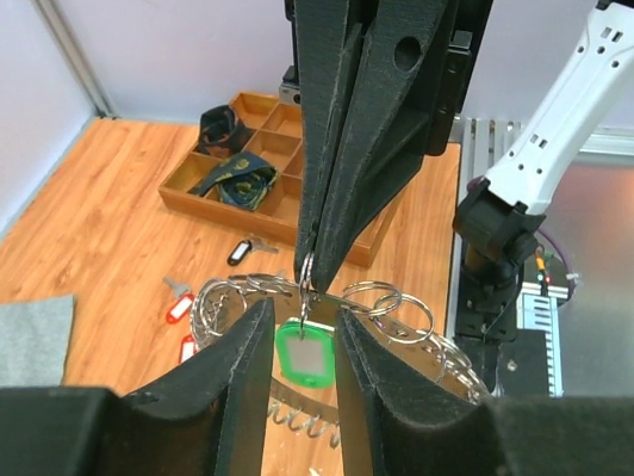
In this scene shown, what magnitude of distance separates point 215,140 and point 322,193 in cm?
63.9

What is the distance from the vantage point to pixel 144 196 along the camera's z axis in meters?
0.78

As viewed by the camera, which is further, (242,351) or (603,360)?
(603,360)

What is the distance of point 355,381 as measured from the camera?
0.288 ft

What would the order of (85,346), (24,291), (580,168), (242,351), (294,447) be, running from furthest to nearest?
(580,168) → (24,291) → (85,346) → (294,447) → (242,351)

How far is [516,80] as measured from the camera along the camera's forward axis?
74.3cm

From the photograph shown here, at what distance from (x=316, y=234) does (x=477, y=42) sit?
9.1 centimetres

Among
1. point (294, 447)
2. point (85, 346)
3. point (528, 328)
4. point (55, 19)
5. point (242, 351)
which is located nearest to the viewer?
point (242, 351)

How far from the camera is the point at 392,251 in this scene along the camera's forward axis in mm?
659

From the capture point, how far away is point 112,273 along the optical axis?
0.68 meters

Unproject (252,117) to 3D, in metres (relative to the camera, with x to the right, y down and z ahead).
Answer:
(-0.120, -0.221, 0.864)

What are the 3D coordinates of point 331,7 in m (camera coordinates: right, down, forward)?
(0.004, -0.070, 0.144)

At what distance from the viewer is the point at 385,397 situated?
0.07m

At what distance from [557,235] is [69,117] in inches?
34.81

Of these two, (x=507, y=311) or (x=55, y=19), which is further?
(x=55, y=19)

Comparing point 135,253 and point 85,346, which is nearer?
point 85,346

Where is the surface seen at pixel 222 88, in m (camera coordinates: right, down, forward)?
(-0.178, -0.278, 0.875)

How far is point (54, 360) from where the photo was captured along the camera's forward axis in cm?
58.4

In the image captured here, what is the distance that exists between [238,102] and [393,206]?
368 millimetres

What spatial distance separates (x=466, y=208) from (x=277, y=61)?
456 millimetres

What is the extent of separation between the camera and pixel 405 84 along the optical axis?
14.5 centimetres

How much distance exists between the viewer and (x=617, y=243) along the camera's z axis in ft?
2.08

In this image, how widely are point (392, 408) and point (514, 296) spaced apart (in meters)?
0.57
